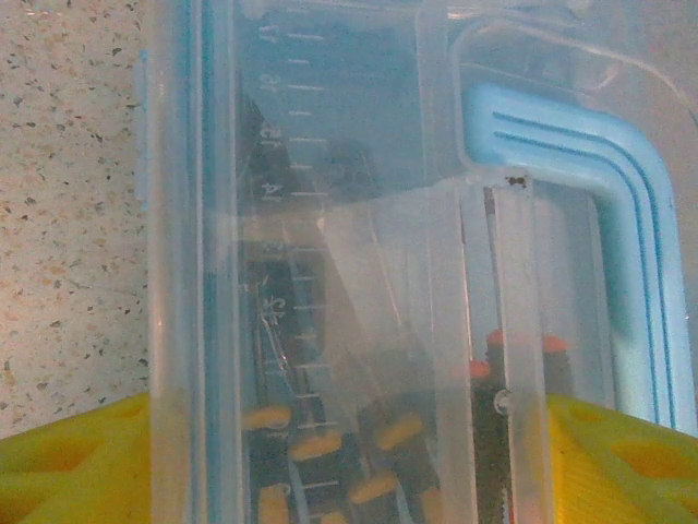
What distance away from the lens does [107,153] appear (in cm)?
17.6

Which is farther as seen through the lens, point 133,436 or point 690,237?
point 690,237

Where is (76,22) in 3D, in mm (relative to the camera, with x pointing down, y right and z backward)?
(-100, -113, -175)

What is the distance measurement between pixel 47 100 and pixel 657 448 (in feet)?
0.72

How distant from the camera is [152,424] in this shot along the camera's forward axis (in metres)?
0.08

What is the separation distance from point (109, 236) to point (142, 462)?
0.413ft

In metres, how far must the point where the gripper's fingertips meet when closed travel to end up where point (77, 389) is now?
0.13

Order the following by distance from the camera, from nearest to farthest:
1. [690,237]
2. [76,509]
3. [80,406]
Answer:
[76,509]
[80,406]
[690,237]

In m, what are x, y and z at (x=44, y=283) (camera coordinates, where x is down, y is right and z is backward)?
(0.009, -0.119, -0.163)

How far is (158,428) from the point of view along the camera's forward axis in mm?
81

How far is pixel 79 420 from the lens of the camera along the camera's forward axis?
0.250 ft

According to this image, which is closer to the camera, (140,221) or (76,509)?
(76,509)

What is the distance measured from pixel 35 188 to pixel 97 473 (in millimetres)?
146

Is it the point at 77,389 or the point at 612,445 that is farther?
the point at 77,389

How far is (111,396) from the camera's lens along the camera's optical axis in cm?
16.9

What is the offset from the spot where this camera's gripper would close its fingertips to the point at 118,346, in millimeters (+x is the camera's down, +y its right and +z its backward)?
(0, -95, -79)

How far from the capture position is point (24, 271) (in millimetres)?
161

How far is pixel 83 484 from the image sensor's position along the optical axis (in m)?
0.06

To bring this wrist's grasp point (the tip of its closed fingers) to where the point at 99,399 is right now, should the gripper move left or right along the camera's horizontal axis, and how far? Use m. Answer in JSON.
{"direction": "left", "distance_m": 0.101}

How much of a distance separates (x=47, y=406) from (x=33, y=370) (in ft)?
0.05

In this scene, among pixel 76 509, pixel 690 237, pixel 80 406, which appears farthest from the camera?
pixel 690 237

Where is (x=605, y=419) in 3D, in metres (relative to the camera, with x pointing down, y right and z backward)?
(0.029, 0.047, -0.077)

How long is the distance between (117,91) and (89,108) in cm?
1.3

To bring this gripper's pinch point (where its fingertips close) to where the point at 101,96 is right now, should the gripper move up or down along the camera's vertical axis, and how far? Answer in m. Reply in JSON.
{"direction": "up", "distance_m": 0.103}

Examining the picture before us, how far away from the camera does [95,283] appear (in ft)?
0.56

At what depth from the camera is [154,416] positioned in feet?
0.26

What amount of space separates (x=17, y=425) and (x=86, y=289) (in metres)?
0.05
